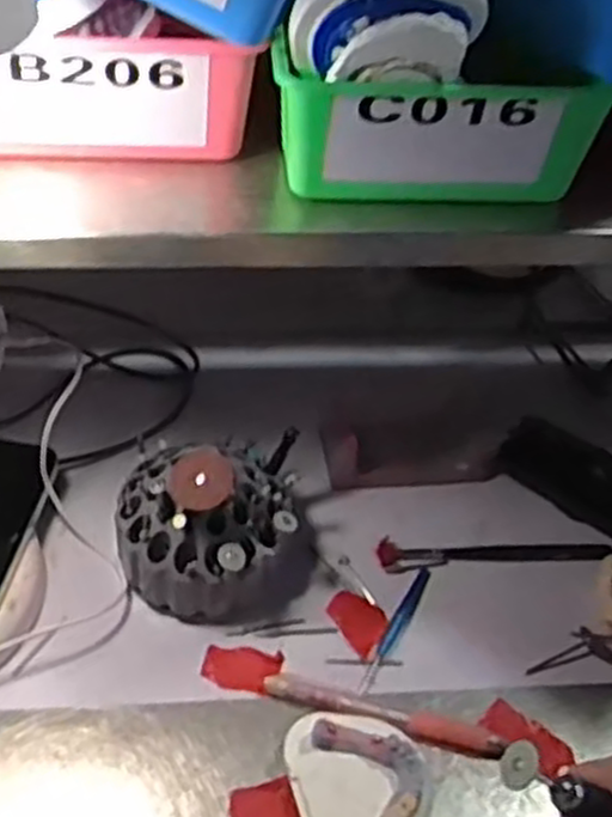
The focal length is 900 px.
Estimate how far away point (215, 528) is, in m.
0.49
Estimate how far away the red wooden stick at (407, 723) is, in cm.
50.7
